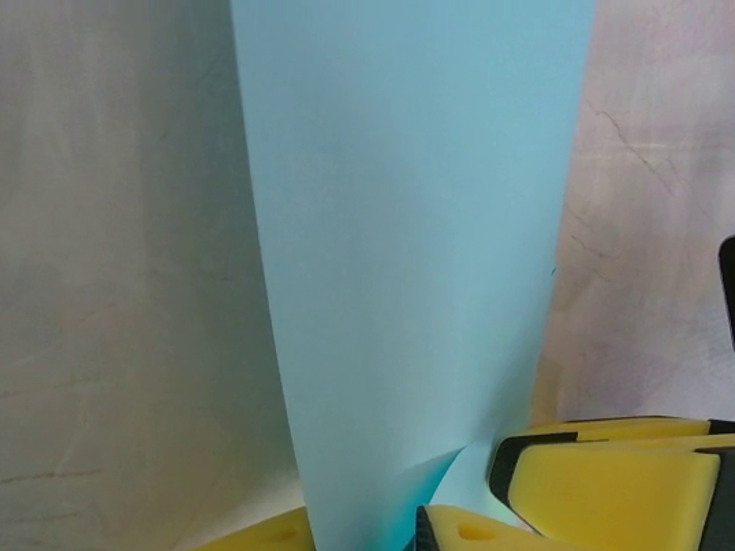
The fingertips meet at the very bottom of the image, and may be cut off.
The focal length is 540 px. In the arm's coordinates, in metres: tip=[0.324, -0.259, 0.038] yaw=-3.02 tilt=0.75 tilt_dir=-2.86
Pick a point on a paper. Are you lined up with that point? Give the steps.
Paper: at (409, 246)
Where the gripper would land if lowered vertically: (370, 527)
Error right in the image ≈ 0.020 m
Error up in the image ≈ 0.046 m
Image right, in the arm's axes = (cos(yaw), sin(yaw)) = (cos(-3.02), sin(-3.02)) = (-0.993, -0.121)
Image up, in the arm's axes = (-sin(yaw), cos(yaw)) = (0.121, -0.993)
Move = error right × image right + error up × image up = 0.020 × (-0.993, -0.121) + 0.046 × (0.121, -0.993) = (-0.014, -0.048) m
Target = tip + move = (0.324, -0.259) + (-0.014, -0.048) = (0.310, -0.307) m
Length of the move = √((-0.014)² + (-0.048)²) = 0.050 m
Lined up (within 0.02 m)? 0.050 ≥ 0.02, so no
